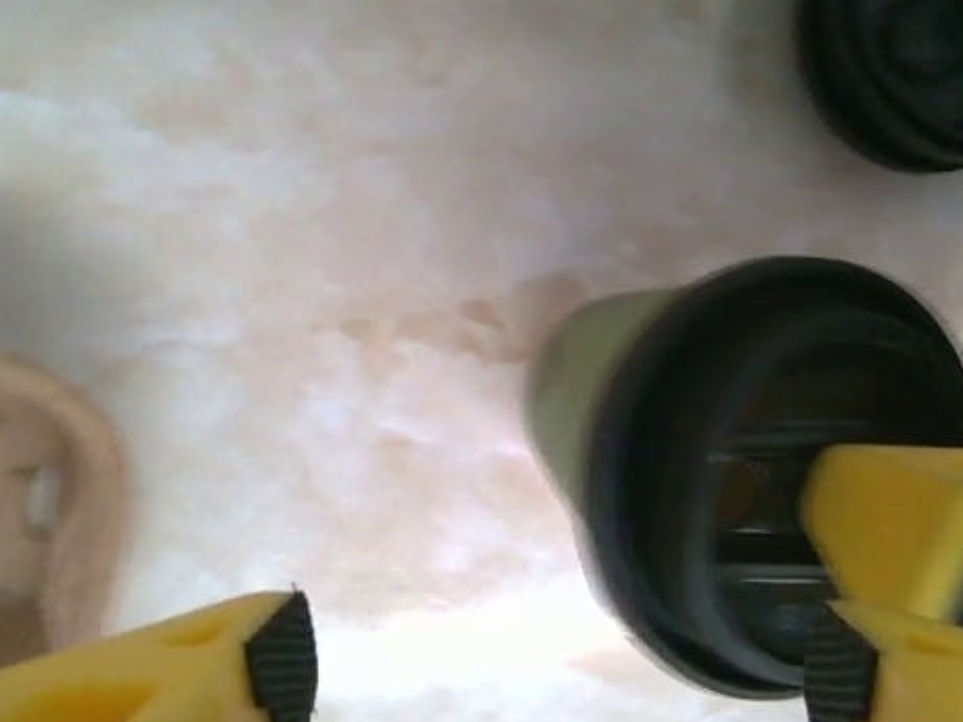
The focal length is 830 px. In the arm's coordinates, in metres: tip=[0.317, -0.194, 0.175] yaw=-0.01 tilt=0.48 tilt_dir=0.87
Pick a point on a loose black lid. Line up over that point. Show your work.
Loose black lid: pixel (936, 17)
Going straight down, the gripper lands at: (390, 405)
Offset right in the image ≈ 0.170 m
Offset up in the image ≈ 0.123 m
Image right, in the arm's axes = (cos(yaw), sin(yaw)) = (cos(-0.01), sin(-0.01)) = (1.000, -0.010)
Image up, in the arm's axes = (-sin(yaw), cos(yaw)) = (0.010, 1.000)
Move = offset right × image right + offset up × image up = 0.170 × (1.000, -0.010) + 0.123 × (0.010, 1.000) = (0.171, 0.121) m
Goal = tip + move = (0.317, -0.194) + (0.171, 0.121) = (0.488, -0.073) m
Distance to move = √(0.171² + 0.121²) = 0.209 m
Lined up before moving (within 0.02 m)? 0.209 ≥ 0.02, so no
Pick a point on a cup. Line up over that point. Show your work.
Cup: pixel (737, 457)
Going straight down, the gripper lands at: (390, 405)
Offset right in the image ≈ 0.048 m
Offset up in the image ≈ 0.007 m (measured in the arm's xy plane; from this camera angle, the point appears below the landing spot)
Image right, in the arm's axes = (cos(yaw), sin(yaw)) = (cos(-0.01), sin(-0.01)) = (1.000, -0.010)
Image up, in the arm's axes = (-sin(yaw), cos(yaw)) = (0.010, 1.000)
Move = offset right × image right + offset up × image up = 0.048 × (1.000, -0.010) + 0.007 × (0.010, 1.000) = (0.048, 0.007) m
Goal = tip + move = (0.317, -0.194) + (0.048, 0.007) = (0.365, -0.187) m
Distance to move = √(0.048² + 0.007²) = 0.049 m
Lined up before moving (within 0.02 m)? 0.049 ≥ 0.02, so no
